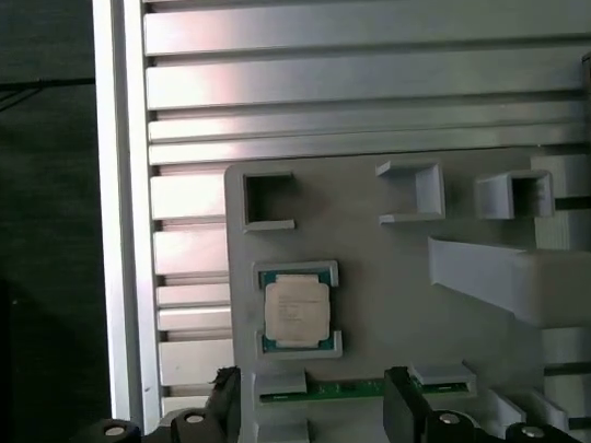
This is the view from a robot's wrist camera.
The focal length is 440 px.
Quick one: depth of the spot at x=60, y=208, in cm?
About 113.1 centimetres.

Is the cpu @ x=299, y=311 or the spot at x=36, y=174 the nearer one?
The cpu @ x=299, y=311.

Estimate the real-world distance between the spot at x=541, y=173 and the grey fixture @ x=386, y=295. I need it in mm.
About 126 millimetres.

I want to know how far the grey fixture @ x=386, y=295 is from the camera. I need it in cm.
About 30.7 centimetres.

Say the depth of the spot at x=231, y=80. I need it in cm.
About 31.1 centimetres.

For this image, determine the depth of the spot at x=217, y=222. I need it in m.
About 0.313 metres.

